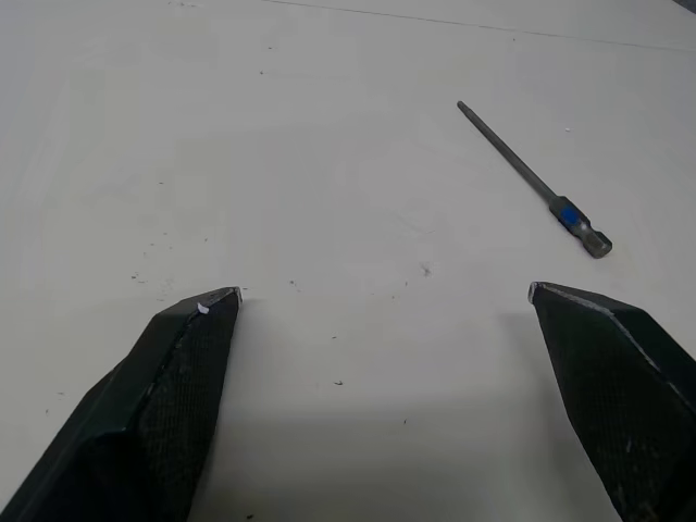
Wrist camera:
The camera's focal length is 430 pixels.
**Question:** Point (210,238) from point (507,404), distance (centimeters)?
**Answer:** 9cm.

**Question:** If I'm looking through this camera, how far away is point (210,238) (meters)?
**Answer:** 0.12m.

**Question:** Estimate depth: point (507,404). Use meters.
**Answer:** 0.10m.

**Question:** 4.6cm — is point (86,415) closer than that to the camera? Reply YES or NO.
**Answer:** NO.

